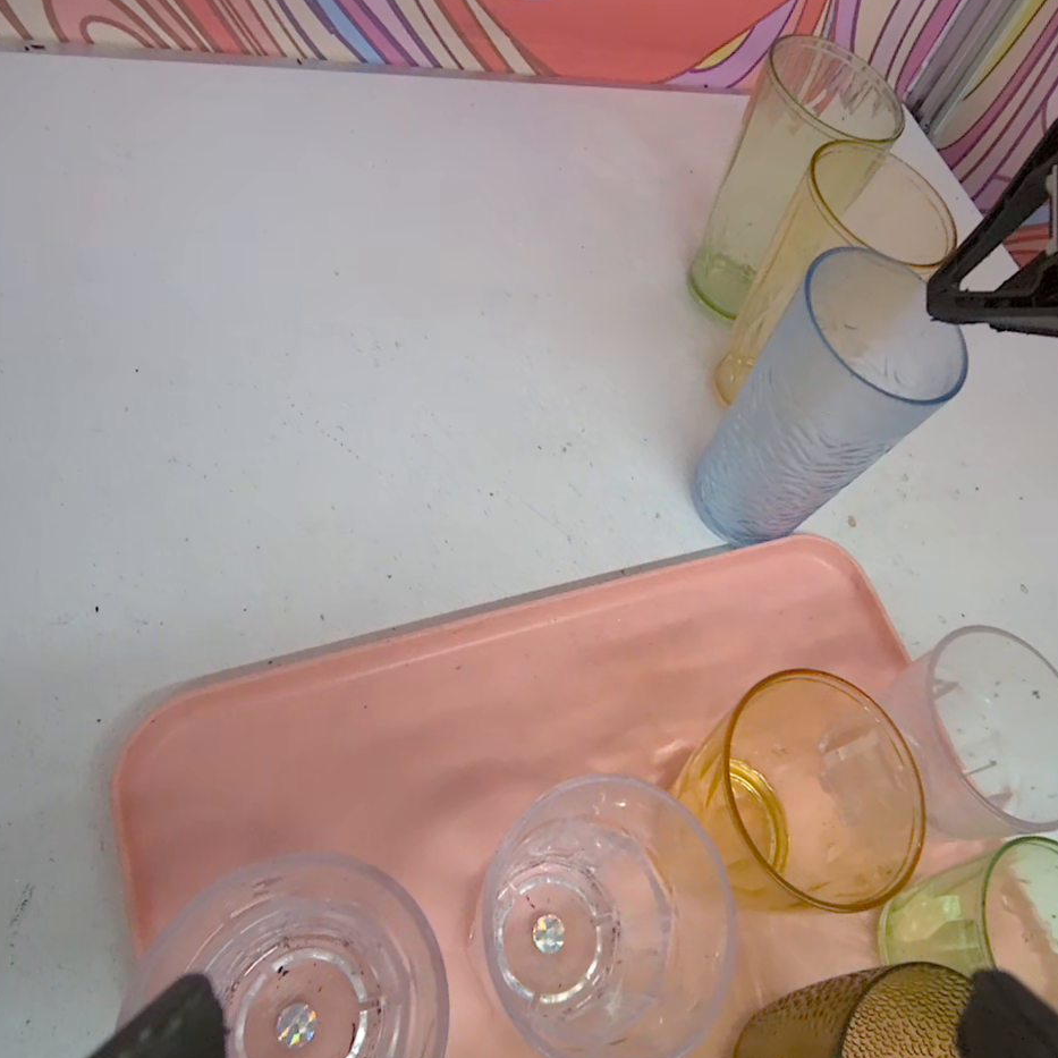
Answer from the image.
Q: What's the grasp width for the ribbed blue-grey plastic tumbler at (906, 362)? I need it in inches. Round it. Answer in JSON.
A: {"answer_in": 3}
